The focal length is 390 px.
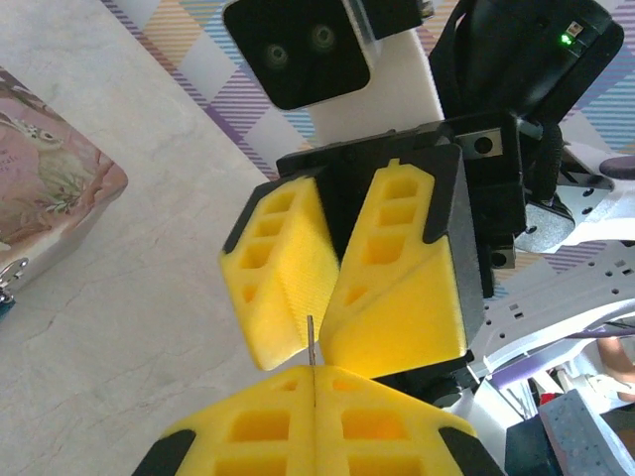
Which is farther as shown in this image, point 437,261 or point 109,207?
point 109,207

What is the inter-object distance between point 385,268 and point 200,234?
40.0cm

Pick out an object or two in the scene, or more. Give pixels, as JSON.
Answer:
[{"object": "key", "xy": [311, 343]}]

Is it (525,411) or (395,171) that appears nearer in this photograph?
(395,171)

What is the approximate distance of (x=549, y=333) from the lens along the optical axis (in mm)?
377

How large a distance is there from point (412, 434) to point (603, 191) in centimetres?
23.8

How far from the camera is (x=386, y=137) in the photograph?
138 mm

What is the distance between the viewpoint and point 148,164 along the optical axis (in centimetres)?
47.2

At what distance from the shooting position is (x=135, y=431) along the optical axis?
0.28 metres

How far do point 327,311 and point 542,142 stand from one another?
0.17 meters

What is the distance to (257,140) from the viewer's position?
73.5cm

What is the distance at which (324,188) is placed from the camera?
14.3 cm

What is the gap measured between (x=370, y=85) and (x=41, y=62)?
1.561 feet

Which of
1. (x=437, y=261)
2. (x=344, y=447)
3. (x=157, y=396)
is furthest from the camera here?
(x=157, y=396)

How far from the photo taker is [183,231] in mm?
444

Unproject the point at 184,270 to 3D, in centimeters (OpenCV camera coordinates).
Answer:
(-13.4, 3.3, 40.9)

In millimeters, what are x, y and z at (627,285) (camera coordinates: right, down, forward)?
(293, 42, 357)

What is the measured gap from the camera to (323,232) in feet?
0.45
